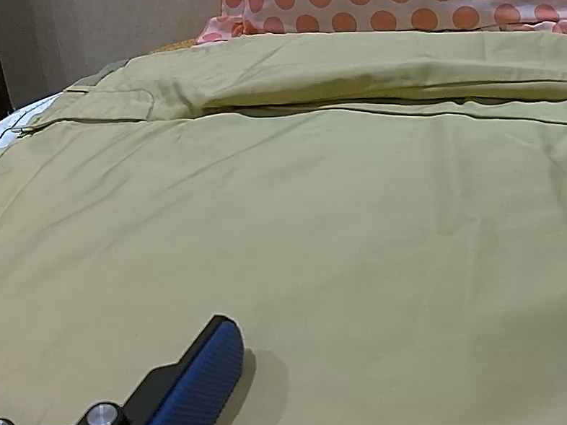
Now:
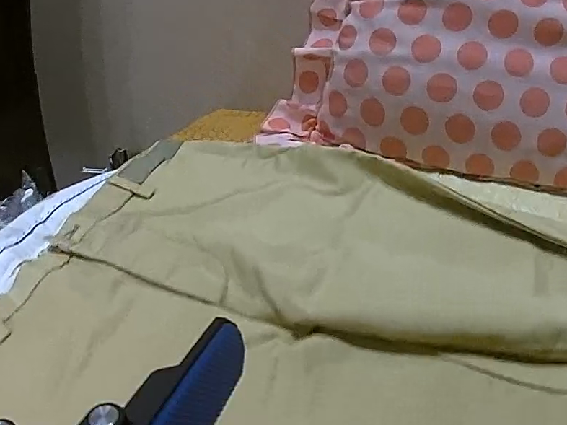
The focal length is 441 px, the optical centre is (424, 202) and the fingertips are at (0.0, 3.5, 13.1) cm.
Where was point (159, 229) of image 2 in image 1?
[102, 90]
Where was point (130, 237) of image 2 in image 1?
[79, 101]
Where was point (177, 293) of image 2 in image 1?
[114, 120]
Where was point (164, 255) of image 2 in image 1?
[104, 102]
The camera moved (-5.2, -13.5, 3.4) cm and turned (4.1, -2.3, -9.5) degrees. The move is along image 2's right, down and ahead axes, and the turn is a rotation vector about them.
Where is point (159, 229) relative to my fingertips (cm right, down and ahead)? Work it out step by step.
Match in image 1: (102, 90)
Lens distortion: too large to triangulate
Depth by eye ≈ 28.1 cm
Right of the camera ≈ -19.5 cm
Down from the camera ≈ 2.0 cm
From the fingertips = (right, down, depth) - fingertips = (-19.5, 2.0, 28.1) - (0.0, 3.5, 13.1) = (-19.5, -1.5, 15.0) cm
If I closed now, would that point be between the fingertips? no
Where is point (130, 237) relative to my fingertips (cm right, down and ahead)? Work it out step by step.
Match in image 1: (79, 101)
Lens distortion: too large to triangulate
Depth by eye ≈ 27.0 cm
Right of the camera ≈ -21.5 cm
Down from the camera ≈ 2.5 cm
From the fingertips = (right, down, depth) - fingertips = (-21.5, 2.5, 27.0) - (0.0, 3.5, 13.1) = (-21.5, -1.0, 13.9) cm
If I closed now, would that point be between the fingertips? no
